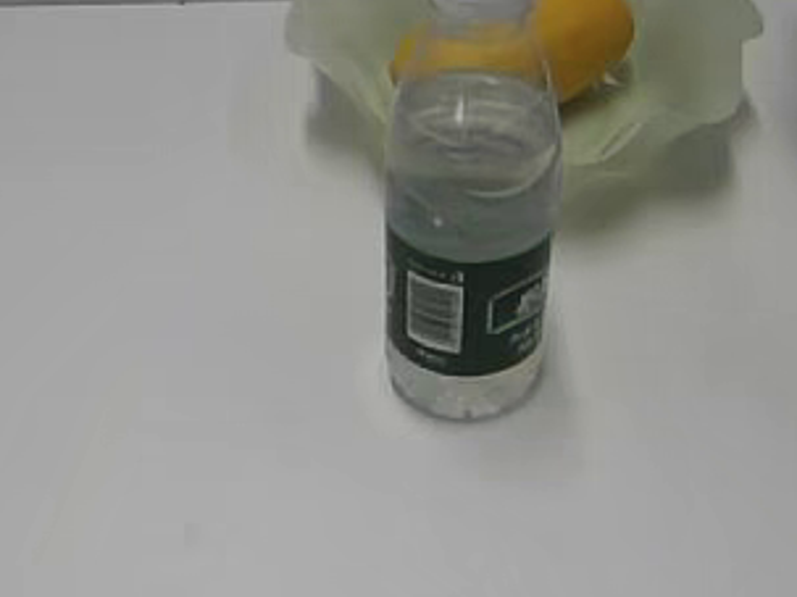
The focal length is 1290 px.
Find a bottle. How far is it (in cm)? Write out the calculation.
Position in the image: (474, 122)
Edges: (387, 168), (558, 168)
Size in pixels = 558 - 387 = 171 px
Real size ≈ 5.3 cm
Distance = focal length · real size / size in pixels = 1290 · 5.3 / 171 = 40.0 cm
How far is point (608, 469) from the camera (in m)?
0.454
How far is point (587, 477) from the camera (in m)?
0.451
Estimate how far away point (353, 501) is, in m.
0.439
